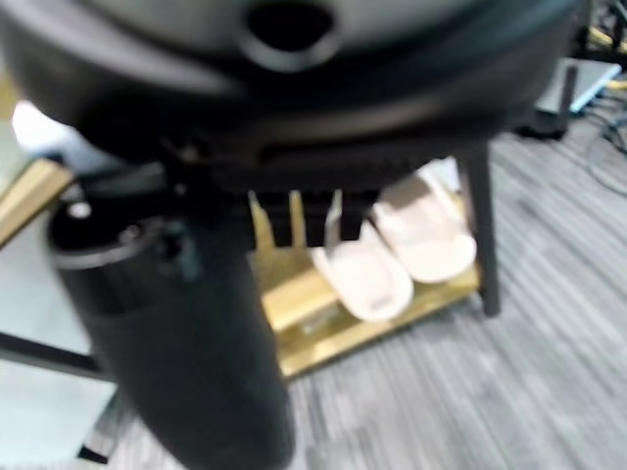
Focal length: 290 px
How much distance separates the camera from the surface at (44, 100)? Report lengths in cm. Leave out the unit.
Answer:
4.9
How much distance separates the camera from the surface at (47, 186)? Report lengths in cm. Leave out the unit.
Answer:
30.5
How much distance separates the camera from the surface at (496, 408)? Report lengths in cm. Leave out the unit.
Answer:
51.6
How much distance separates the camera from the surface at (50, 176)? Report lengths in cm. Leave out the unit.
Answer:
30.3
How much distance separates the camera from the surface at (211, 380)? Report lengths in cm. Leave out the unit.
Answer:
8.8
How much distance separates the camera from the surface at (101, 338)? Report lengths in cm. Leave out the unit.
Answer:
7.5
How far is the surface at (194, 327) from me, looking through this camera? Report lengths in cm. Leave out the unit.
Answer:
7.9
